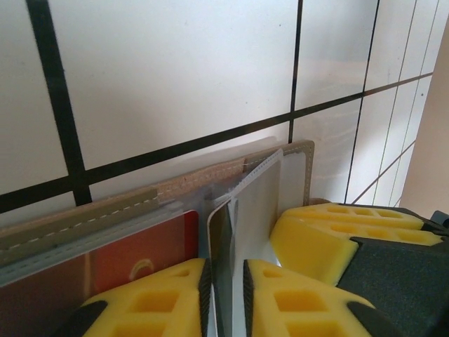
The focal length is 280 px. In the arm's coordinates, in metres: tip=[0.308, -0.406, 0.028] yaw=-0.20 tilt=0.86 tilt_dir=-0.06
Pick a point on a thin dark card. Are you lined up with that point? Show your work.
Thin dark card: at (219, 238)
Going straight down, the gripper lands at: (222, 268)
Offset right in the image ≈ 0.000 m
Offset up in the image ≈ 0.011 m
Image right, in the arm's axes = (cos(yaw), sin(yaw)) = (cos(-0.20), sin(-0.20)) = (0.980, -0.199)
Image up, in the arm's axes = (-sin(yaw), cos(yaw)) = (0.199, 0.980)
Move = offset right · image right + offset up · image up = 0.000 · (0.980, -0.199) + 0.011 · (0.199, 0.980) = (0.002, 0.011) m
Goal = tip + move = (0.308, -0.406) + (0.002, 0.011) = (0.310, -0.395) m
Distance to move = √(0.002² + 0.011²) = 0.011 m
Lined up (within 0.02 m)? 0.011 < 0.02, so yes
